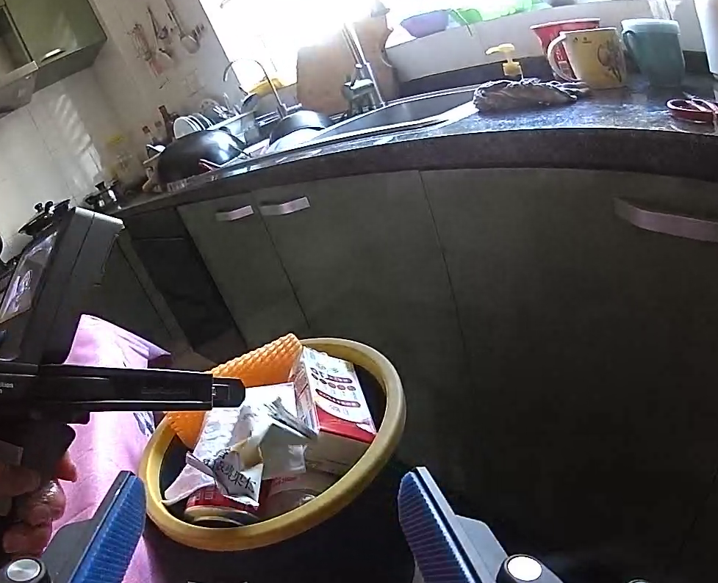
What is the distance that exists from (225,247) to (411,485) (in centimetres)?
99.9

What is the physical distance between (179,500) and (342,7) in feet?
3.553

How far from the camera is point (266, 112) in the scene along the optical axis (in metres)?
1.460

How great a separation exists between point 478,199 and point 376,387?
0.255 meters

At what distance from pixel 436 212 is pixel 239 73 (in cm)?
131.1

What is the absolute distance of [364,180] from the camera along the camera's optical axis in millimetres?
606

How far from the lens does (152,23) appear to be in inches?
63.66

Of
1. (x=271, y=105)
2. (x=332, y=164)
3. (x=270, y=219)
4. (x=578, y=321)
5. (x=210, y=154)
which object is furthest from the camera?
(x=271, y=105)

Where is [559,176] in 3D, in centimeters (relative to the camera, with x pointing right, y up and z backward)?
(20.1, 11.8, -40.8)

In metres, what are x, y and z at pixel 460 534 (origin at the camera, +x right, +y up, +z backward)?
(0.024, -0.050, -0.085)

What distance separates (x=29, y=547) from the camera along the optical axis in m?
0.144

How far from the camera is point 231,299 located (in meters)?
1.199

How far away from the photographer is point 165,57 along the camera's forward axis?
1710mm

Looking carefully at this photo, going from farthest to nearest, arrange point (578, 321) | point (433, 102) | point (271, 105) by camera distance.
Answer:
point (271, 105) → point (433, 102) → point (578, 321)

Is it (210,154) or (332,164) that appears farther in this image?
(210,154)

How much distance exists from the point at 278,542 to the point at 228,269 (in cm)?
89.8

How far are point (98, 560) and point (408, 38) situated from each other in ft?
3.997

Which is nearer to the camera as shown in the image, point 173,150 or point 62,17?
point 173,150

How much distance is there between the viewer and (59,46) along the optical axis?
160.5 centimetres

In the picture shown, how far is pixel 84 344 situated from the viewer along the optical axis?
49.9cm

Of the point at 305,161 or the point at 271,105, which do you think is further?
the point at 271,105

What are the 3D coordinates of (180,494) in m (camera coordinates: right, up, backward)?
(-0.130, -0.150, -0.291)

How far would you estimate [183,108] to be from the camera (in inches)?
71.65
